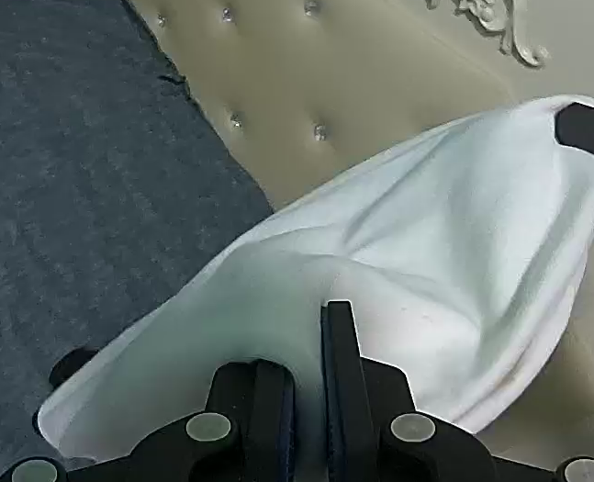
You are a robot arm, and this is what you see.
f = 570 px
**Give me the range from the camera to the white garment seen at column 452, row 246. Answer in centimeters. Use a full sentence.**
The range from the camera to the white garment seen at column 452, row 246 is 14 centimeters.

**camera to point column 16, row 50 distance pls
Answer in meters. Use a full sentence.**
In this image, the depth of point column 16, row 50 is roughly 0.66 meters.

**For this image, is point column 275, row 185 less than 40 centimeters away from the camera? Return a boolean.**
False

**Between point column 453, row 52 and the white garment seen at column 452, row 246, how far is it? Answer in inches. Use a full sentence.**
Taking depth into account, the white garment seen at column 452, row 246 and point column 453, row 52 are 16 inches apart.

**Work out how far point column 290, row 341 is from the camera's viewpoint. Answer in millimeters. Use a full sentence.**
The camera is separated from point column 290, row 341 by 97 millimeters.

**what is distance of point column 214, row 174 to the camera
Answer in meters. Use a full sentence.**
From the viewpoint of this photo, point column 214, row 174 is 0.71 meters away.

